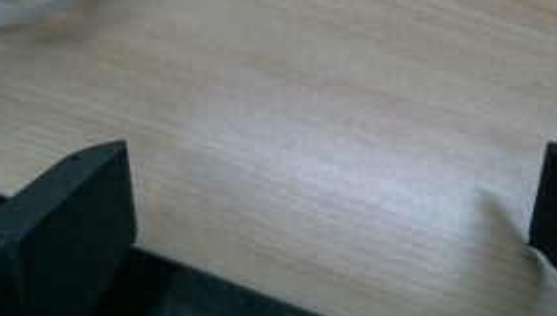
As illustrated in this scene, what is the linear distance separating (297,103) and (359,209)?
3.4 cm

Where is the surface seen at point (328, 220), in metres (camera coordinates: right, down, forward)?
(0.012, 0.015, 0.106)

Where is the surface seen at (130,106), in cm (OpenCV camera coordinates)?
(-4.1, -1.4, 12.0)

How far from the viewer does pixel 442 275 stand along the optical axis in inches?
3.94

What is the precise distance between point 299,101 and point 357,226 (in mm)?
38

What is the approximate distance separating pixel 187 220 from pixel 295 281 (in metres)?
0.030

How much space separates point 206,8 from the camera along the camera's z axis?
131 millimetres

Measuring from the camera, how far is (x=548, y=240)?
0.084m

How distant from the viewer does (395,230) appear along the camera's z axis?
0.342ft

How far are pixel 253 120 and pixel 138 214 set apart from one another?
38 mm

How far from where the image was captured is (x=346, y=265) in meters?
0.102

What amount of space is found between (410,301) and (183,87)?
0.267 ft

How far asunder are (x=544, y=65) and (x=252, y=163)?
89mm

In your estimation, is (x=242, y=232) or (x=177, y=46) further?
(x=177, y=46)

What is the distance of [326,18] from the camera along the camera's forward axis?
0.128 meters

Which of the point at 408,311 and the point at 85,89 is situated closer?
the point at 408,311

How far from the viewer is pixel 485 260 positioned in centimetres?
10.1

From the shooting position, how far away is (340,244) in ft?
0.340

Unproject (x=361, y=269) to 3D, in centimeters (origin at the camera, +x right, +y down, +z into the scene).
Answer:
(2.0, 2.6, 10.1)

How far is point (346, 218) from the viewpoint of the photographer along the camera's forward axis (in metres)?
0.106

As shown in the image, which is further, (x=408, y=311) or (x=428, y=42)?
(x=428, y=42)
